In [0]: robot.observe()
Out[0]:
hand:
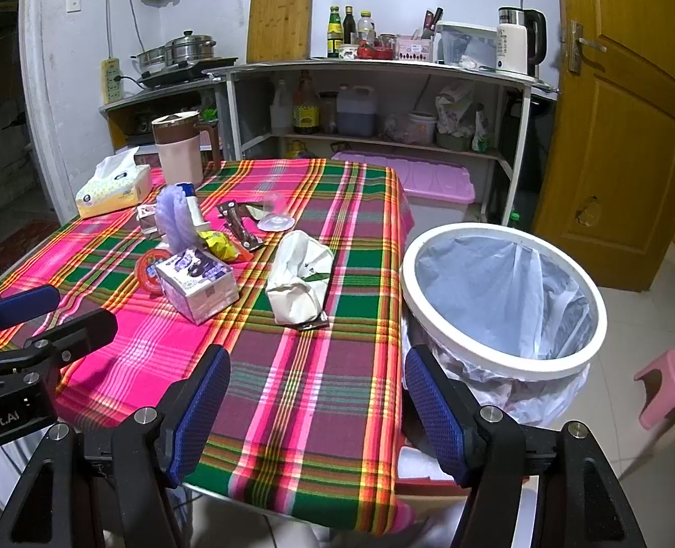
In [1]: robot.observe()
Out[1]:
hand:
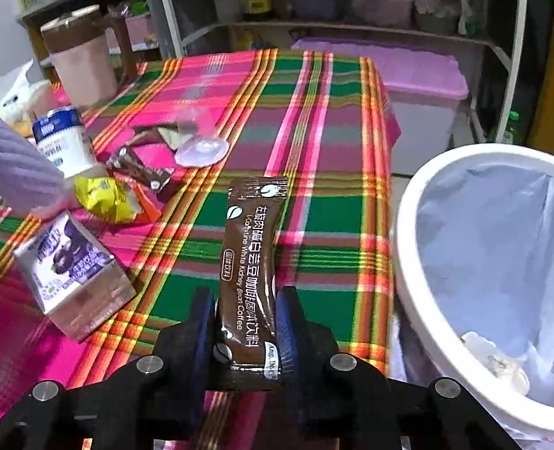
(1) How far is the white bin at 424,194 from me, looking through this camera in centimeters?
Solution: 23.5 cm.
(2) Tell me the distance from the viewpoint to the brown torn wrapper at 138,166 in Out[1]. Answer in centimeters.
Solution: 26.5 cm.
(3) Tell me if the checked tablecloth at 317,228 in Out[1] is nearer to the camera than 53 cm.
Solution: Yes.
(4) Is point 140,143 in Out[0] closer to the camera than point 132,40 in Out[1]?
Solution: No.
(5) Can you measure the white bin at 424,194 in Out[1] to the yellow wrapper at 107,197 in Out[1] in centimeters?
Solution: 22.5 cm.
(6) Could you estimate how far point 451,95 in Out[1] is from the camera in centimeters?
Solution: 75.1 cm.
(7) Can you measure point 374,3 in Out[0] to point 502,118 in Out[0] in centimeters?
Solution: 73.9 cm.
